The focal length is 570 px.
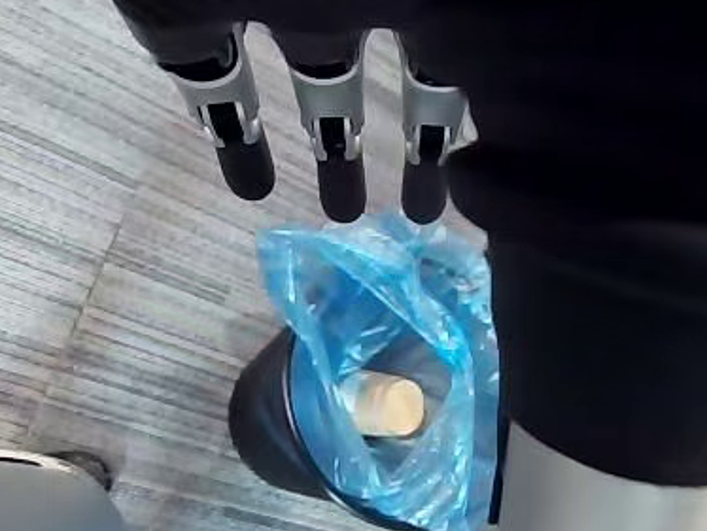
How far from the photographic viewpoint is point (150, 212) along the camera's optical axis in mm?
599

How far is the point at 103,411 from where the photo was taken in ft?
1.800

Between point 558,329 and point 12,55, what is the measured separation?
25.90 inches

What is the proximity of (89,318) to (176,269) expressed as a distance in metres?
0.085

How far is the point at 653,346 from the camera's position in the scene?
6.0cm

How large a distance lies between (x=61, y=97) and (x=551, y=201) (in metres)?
0.631

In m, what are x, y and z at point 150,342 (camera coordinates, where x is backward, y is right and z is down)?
(-0.574, -0.186, 0.074)

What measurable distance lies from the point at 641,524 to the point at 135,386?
0.548 m

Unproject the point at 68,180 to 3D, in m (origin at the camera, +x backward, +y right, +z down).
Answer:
(-0.584, -0.255, -0.076)

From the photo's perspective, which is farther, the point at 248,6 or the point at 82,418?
the point at 82,418

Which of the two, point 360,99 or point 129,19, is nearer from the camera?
point 129,19

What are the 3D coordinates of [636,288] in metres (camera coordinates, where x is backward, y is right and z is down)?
(-0.057, 0.030, 0.002)

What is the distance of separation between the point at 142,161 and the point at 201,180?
0.054m

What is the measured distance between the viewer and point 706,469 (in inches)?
2.60

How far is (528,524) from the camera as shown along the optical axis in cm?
8.2

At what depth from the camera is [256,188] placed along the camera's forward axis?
18.5cm

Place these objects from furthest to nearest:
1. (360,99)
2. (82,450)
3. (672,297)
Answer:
(82,450)
(360,99)
(672,297)

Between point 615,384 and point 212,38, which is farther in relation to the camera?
point 212,38

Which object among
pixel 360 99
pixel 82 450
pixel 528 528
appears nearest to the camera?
pixel 528 528

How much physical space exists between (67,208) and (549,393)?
0.583 m

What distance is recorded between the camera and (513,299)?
0.234 ft

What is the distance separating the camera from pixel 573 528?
0.250ft

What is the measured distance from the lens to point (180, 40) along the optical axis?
103mm
